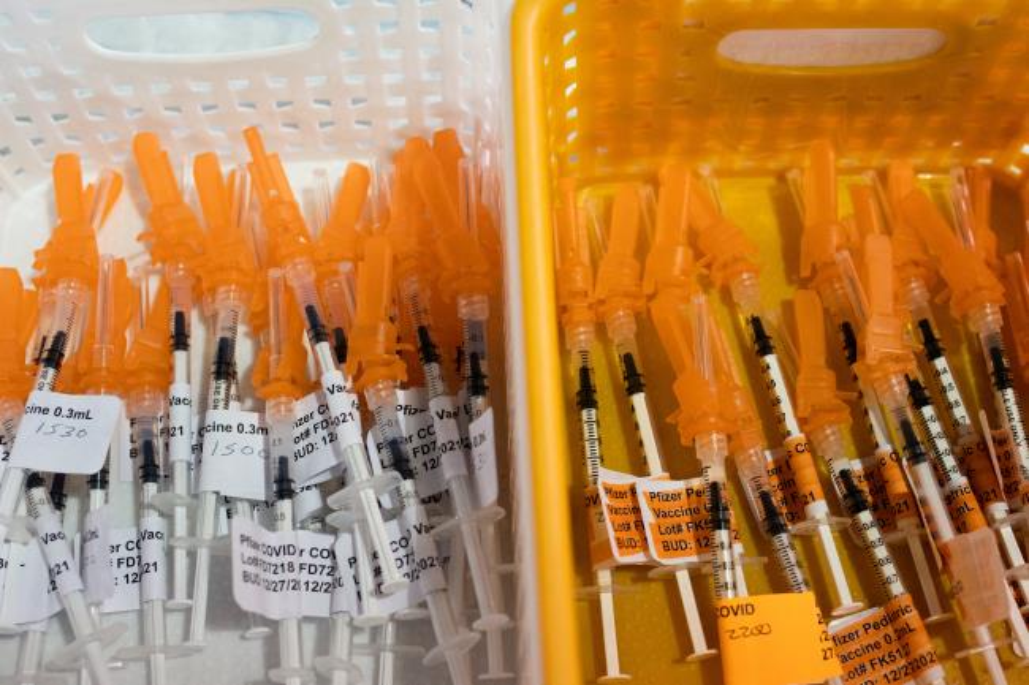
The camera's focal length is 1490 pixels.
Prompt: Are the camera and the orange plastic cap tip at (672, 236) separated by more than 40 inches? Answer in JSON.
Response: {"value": false}

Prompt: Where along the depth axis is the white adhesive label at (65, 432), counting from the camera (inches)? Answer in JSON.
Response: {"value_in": 17.3}

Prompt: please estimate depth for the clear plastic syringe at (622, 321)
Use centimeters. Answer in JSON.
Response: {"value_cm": 46.3}

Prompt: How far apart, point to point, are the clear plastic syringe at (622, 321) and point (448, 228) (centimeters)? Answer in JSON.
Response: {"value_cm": 6.1}

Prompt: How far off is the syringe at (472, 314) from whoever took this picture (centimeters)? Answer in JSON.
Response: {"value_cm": 45.1}

